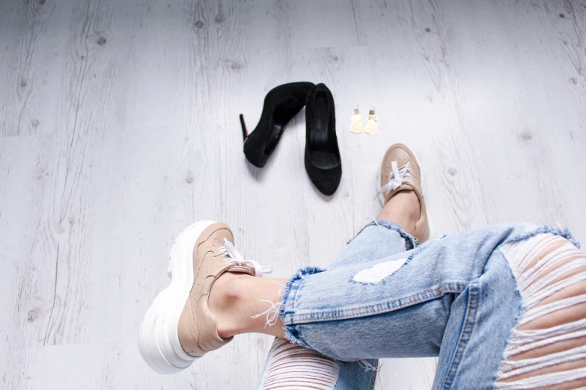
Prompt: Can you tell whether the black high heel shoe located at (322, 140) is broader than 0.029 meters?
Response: Yes.

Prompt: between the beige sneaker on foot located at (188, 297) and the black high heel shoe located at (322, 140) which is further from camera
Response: The black high heel shoe, I'd say.

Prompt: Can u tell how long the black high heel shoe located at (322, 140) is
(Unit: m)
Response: Maybe 0.234 meters.

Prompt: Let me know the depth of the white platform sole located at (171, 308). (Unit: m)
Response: The depth is 1.028 meters.

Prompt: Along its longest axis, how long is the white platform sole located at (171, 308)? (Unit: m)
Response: It's about 0.242 meters long.

